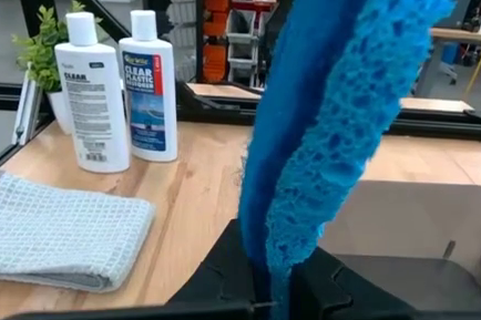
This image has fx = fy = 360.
Is the white bottles at (99, 97) small enough across to fit a 3 cm opening? Reply YES or NO.
NO
Looking at this picture, how long is the white bottles at (99, 97)? Reply in plain English.
Around 17.8 cm, longest side.
Estimate, in the real 3D scene, the distance from the sponge at (340, 119) to the white bottles at (99, 97). Reply in plain English.
approx 37.4 cm
The white bottles at (99, 97) — depth? Reply in plain English.
Around 39.1 cm.
